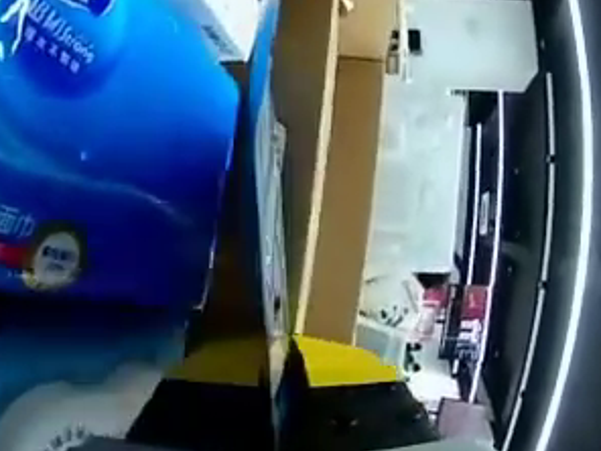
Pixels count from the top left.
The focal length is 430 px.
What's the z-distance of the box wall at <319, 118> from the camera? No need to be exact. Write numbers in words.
seventeen centimetres
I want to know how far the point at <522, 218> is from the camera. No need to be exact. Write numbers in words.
four hundred sixty-seven centimetres
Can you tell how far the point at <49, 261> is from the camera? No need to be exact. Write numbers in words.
nine centimetres
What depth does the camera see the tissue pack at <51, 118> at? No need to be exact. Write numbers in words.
eight centimetres
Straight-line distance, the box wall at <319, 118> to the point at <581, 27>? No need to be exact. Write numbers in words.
four hundred thirty-four centimetres
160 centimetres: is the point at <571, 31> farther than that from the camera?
yes
